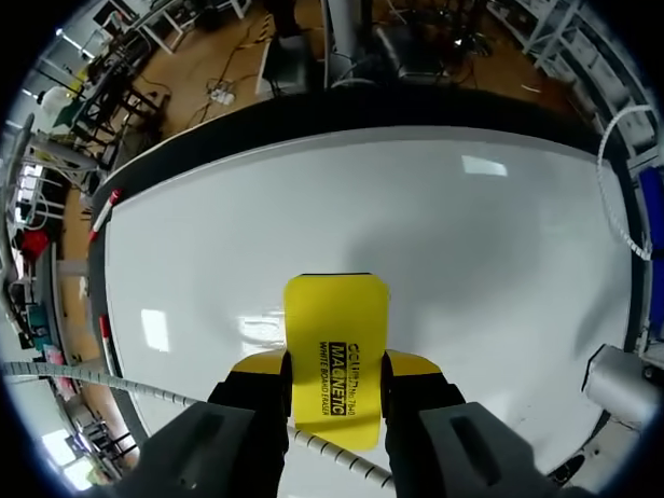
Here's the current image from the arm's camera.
<question>Distance from the eraser at [336, 326] to point [300, 307]?</question>
<answer>18 mm</answer>
<question>Using depth, how far is point [510, 328] from point [236, 268]?
a) 104 mm
b) 258 mm
c) 407 mm
d) 164 mm</question>
<answer>b</answer>
<question>Along the viewing direction, how far away is the eraser at [336, 326]?
a) 93 mm
b) 204 mm</question>
<answer>a</answer>
<question>What is the depth value of point [300, 307]?
a) 56 mm
b) 95 mm</question>
<answer>b</answer>
